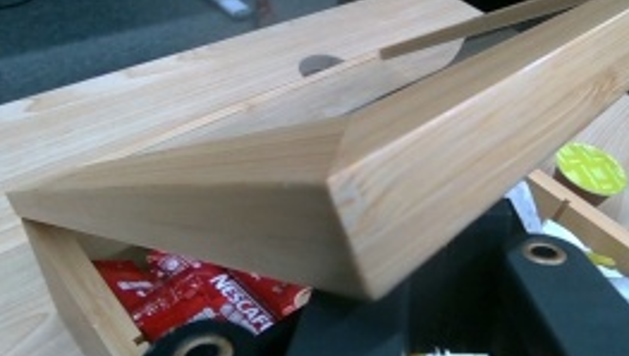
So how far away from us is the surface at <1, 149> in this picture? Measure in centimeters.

It's 35.7 centimeters away.

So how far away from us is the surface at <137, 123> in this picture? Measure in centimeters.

It's 39.0 centimeters away.

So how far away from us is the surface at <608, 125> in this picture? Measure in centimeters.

It's 45.8 centimeters away.

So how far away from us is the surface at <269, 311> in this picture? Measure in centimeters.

It's 21.3 centimeters away.

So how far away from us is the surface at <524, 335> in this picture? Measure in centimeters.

It's 6.5 centimeters away.

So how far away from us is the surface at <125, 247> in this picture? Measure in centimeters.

It's 25.8 centimeters away.

